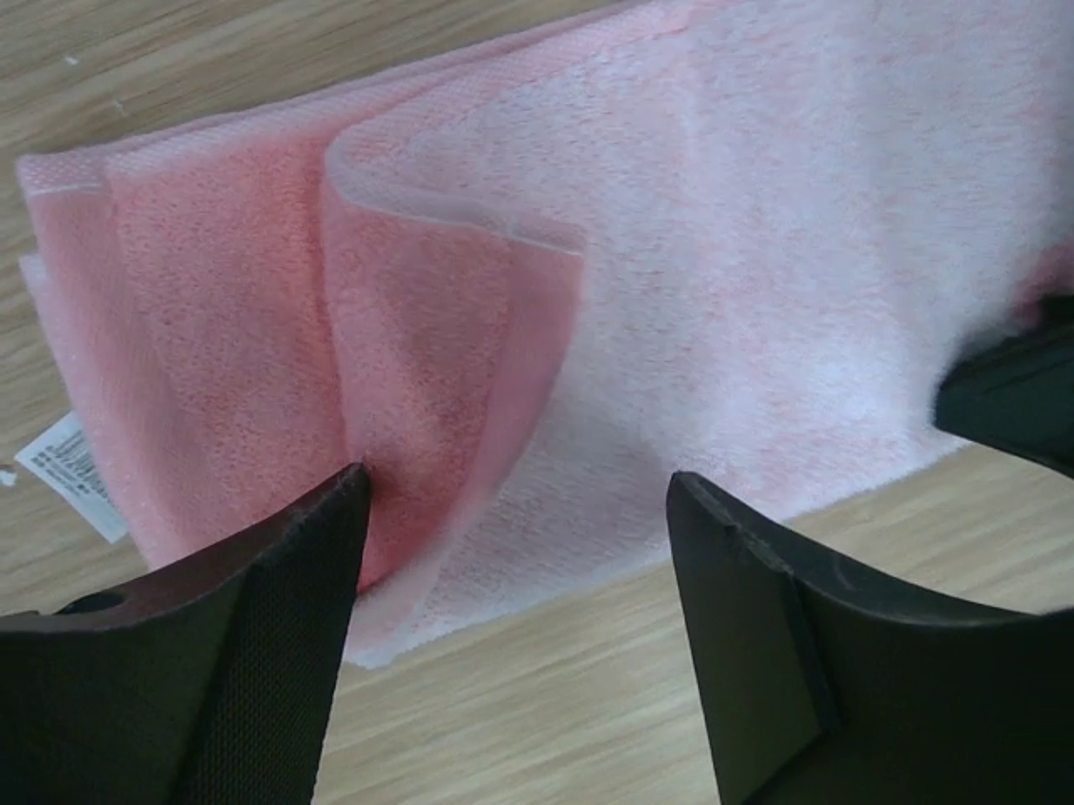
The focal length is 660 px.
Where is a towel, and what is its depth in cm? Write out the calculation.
Location: (539, 272)
Edges: (521, 34), (656, 560)
Apparent size = sqrt((656 - 521)^2 + (560 - 34)^2) = 543 px
Physical size: about 12.7 cm
Distance = focal length * physical size / apparent size = 660 * 12.7 / 543 = 15.4 cm
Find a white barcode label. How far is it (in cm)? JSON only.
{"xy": [57, 457], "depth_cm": 15.8}
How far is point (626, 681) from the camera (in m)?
0.202
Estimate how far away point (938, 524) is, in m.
0.200
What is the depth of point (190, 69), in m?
0.138
